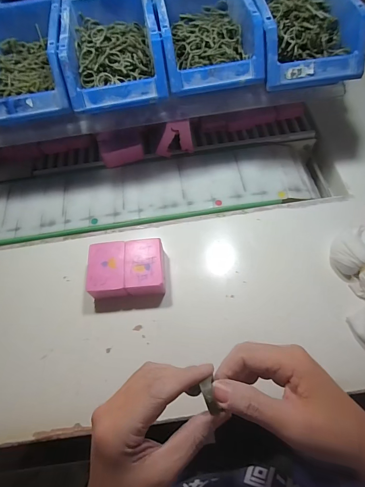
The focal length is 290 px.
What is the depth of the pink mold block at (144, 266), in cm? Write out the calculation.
Edges: (145, 238), (145, 294)
Real span ~ 7.5 cm
Apparent span = 294 - 238 = 56 px
Distance = focal length * real span / apparent span = 290 * 7.5 / 56 = 38.8 cm
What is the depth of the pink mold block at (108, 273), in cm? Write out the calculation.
Edges: (106, 242), (106, 298)
Real span ~ 7.5 cm
Apparent span = 298 - 242 = 56 px
Distance = focal length * real span / apparent span = 290 * 7.5 / 56 = 38.8 cm
